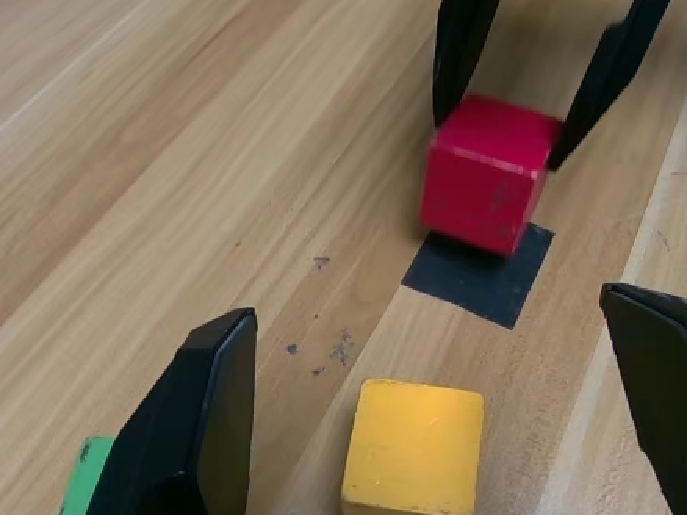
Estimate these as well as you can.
### Give the 3D distance separating the spot at pixel (509,182) and the spot at pixel (487,398). [centimetres]
7.9

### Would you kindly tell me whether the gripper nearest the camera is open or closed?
The gripper nearest the camera is open.

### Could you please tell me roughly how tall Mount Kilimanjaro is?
Mount Kilimanjaro is about 5,895 metres tall.

### Give the depth of the spot at pixel (575,387) relative to the camera. [centimetres]
22.7

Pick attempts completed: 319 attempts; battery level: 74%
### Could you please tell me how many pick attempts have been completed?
319 attempts

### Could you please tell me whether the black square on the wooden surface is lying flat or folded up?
The black square is lying flat on the surface.

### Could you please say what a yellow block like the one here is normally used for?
Stacking or building

